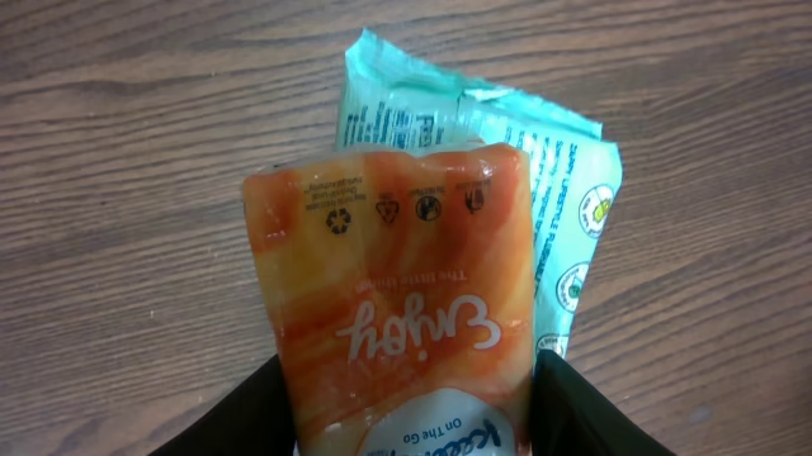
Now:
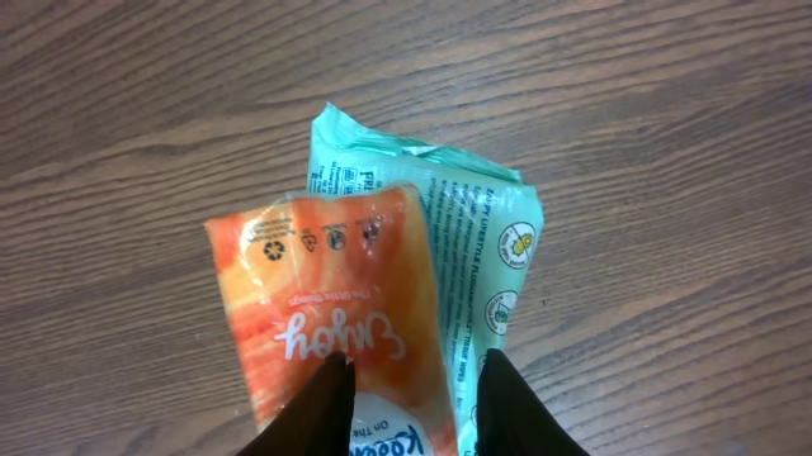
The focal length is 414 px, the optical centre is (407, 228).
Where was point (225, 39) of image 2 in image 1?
out of view
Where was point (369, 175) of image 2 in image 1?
[429, 120]
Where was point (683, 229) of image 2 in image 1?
[676, 206]
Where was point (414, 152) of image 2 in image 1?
[478, 97]
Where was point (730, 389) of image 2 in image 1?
[703, 360]
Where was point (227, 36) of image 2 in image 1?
out of view
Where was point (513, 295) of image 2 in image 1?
[587, 268]
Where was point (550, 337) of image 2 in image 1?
hidden
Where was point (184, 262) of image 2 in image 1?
[136, 226]
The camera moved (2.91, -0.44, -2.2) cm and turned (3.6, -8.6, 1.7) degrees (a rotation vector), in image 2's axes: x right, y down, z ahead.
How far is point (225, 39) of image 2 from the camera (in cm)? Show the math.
In image 1: out of view, so can't triangulate
Depth ≈ 22.6 cm
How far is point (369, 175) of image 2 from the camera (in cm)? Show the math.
In image 1: (429, 120)
Lens distortion: small
With the camera's turn undone = (429, 120) rotated by (-3.6, 8.6, -1.7) degrees = (489, 144)
Parallax in x = 489 − 369 = 120 px
Pixels from centre = 489 − 407 = 82 px
Depth = (focal length × move right − pixels from centre × move ahead) ÷ parallax = (414 × 2.91 − 82 × (-2.2)) ÷ 120 = (1204.74 − (-180.4)) ÷ 120 = 1385.14 ÷ 120 = 11.5 cm
